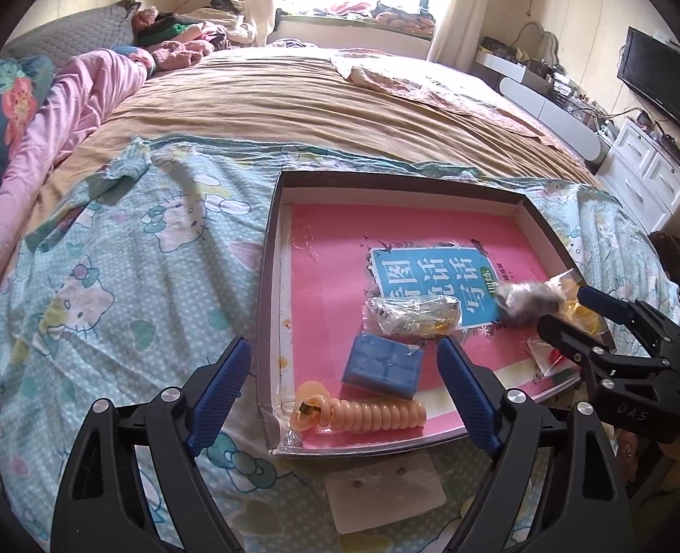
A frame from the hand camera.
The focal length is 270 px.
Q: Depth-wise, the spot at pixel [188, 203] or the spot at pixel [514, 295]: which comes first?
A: The spot at pixel [514, 295].
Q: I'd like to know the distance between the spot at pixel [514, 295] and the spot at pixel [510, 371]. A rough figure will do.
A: 0.06 m.
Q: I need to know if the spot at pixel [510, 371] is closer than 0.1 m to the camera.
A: No.
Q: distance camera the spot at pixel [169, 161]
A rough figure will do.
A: 0.29 m.
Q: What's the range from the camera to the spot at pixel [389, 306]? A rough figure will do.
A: 0.17 m.
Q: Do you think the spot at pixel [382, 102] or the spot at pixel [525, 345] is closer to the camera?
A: The spot at pixel [525, 345].
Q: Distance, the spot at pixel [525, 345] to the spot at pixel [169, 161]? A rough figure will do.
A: 0.46 m.
